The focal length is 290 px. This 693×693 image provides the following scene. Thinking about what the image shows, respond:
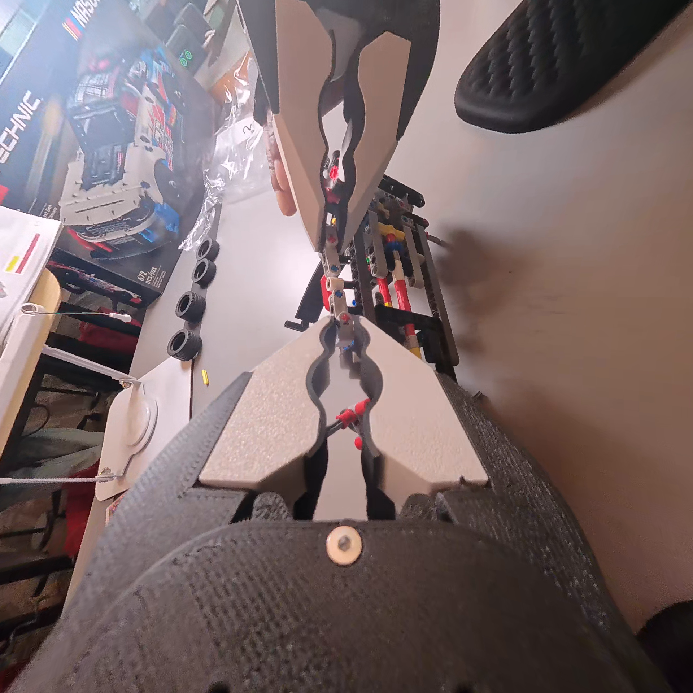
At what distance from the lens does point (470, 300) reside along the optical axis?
23.1 cm

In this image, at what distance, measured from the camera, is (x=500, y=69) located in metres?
0.26

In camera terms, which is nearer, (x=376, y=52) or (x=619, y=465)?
(x=376, y=52)

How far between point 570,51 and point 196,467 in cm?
37.2

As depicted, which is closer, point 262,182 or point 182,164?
point 262,182

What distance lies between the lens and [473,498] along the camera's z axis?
6.1 centimetres

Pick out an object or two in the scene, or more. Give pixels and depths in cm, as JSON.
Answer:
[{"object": "tabletop", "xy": [562, 262], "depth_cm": 20.4}, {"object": "set box", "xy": [94, 150], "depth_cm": 43.6}]

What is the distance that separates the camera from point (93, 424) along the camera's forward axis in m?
2.13

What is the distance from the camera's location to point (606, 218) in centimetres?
19.8

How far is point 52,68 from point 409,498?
66.6 cm

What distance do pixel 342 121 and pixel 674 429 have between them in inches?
18.48

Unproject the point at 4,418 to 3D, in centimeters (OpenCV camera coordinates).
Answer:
(-33.2, 7.0, 28.3)

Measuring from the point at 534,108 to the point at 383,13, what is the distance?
173 millimetres

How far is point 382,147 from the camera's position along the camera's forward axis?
5.95 inches

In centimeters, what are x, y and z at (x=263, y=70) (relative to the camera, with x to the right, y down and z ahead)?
(-3.6, -12.1, 12.8)

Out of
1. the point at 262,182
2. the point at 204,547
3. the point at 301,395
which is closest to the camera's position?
the point at 204,547

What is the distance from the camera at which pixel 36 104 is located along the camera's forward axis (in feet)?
1.27

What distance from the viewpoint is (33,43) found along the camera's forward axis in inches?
14.79
